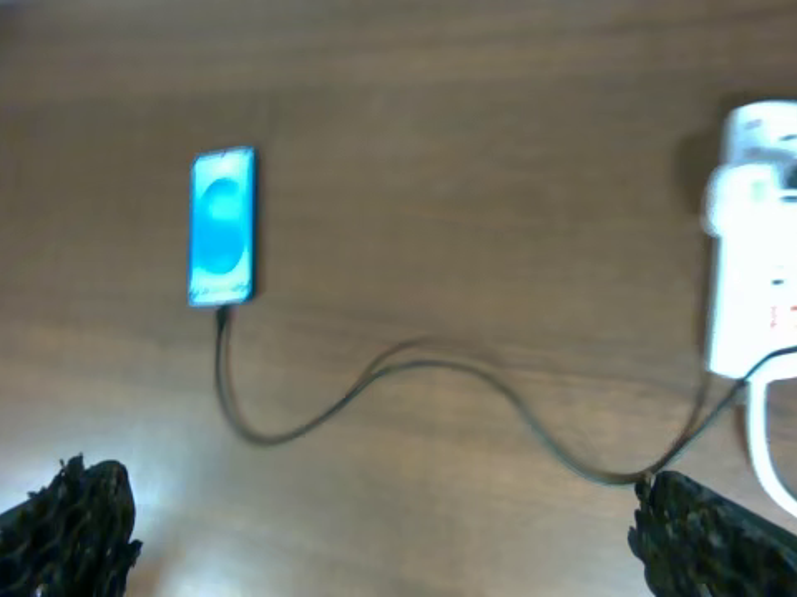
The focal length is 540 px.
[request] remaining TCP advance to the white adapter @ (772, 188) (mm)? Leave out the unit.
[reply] 293
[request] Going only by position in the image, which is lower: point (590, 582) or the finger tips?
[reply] point (590, 582)
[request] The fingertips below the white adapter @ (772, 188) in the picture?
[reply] yes
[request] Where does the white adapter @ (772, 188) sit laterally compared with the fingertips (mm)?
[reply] right 257
